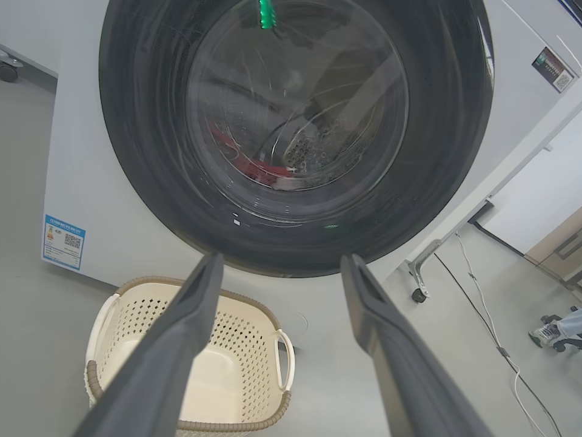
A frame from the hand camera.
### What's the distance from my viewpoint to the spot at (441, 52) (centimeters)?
33.6 centimeters

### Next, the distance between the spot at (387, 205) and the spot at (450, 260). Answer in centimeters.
170.3 centimeters

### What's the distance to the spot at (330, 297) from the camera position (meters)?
0.562 meters

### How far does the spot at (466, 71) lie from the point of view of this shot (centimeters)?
33.4 centimeters

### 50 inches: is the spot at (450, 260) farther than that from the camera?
yes

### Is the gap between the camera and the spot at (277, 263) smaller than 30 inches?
yes

